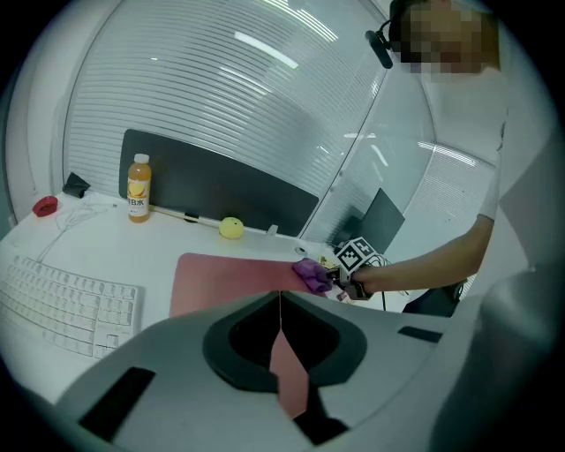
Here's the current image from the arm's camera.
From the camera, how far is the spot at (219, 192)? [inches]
17.2 in
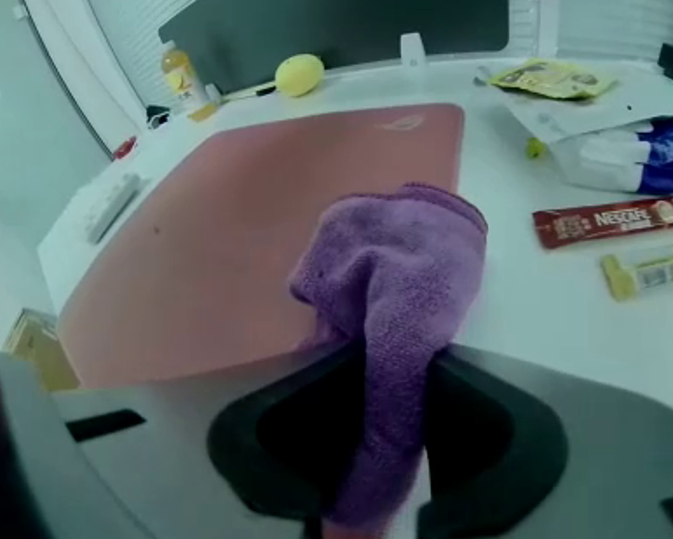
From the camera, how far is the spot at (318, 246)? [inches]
4.8 in
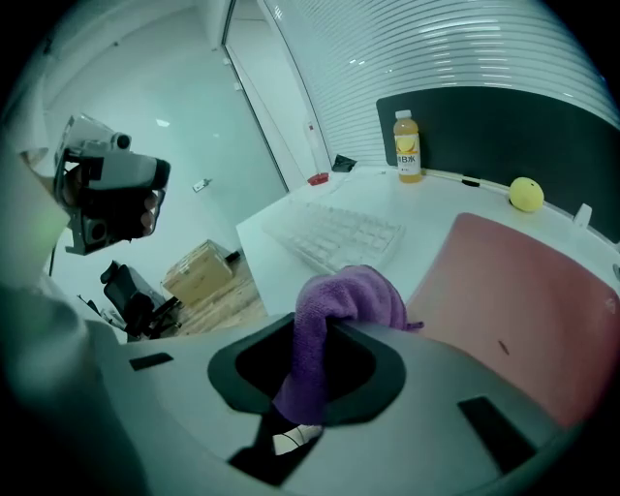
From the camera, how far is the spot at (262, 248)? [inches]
14.0 in
